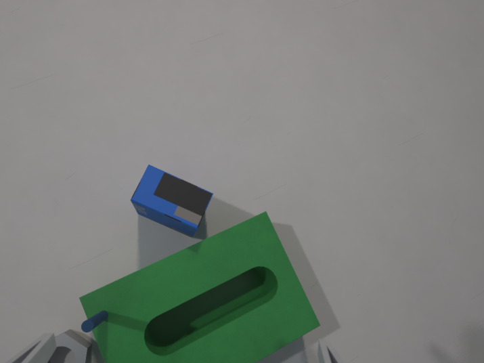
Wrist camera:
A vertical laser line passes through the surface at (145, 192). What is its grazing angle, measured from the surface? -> 90°
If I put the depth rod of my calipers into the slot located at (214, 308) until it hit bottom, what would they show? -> 50 millimeters
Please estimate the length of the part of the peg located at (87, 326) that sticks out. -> 56 millimeters
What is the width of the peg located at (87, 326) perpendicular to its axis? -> 7 millimeters
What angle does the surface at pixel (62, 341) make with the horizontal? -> 0°
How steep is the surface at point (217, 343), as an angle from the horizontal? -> 0°
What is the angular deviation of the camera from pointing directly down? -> 17°
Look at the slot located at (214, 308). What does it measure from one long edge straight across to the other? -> 29 millimeters
